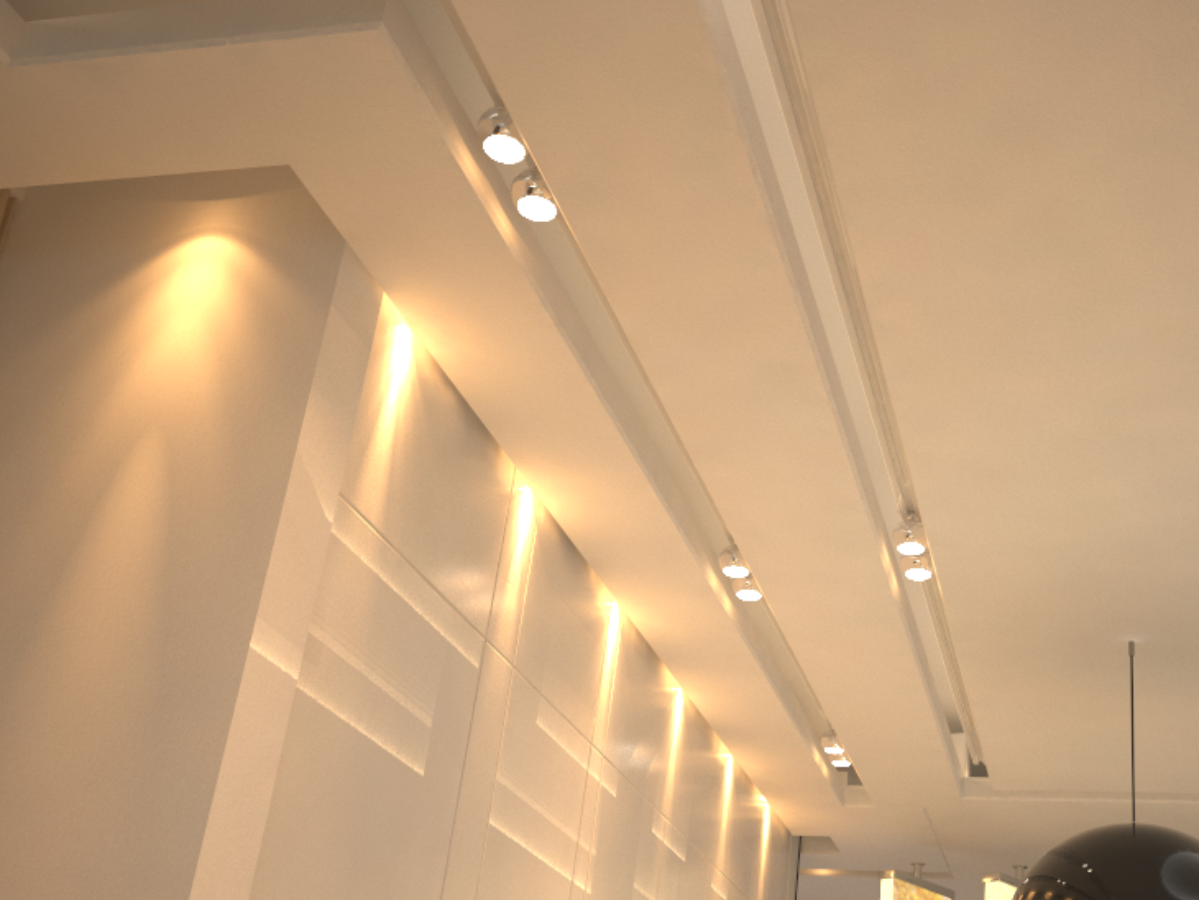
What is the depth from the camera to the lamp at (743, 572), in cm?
429.1
